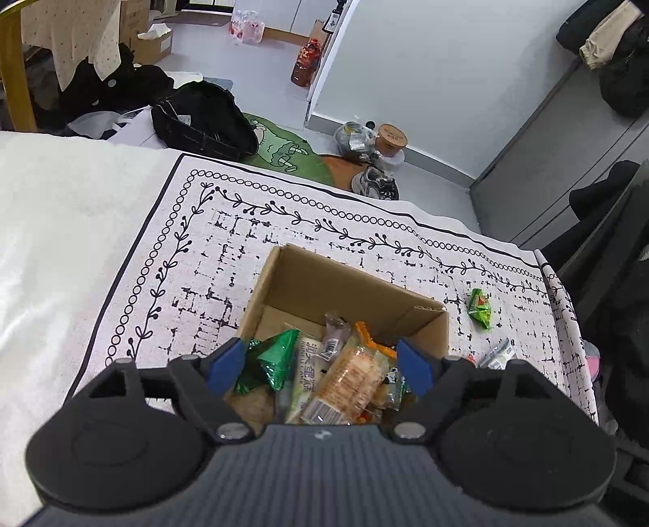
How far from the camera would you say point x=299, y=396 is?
~22.5 cm.
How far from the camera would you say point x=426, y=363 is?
~10.5 cm.
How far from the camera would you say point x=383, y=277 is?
~35.7 cm.
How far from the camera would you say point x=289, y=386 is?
~23.7 cm.
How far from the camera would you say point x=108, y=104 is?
~82.5 cm.
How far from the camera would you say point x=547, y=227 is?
~91.2 cm.
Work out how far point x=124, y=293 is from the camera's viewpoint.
~25.2 cm.
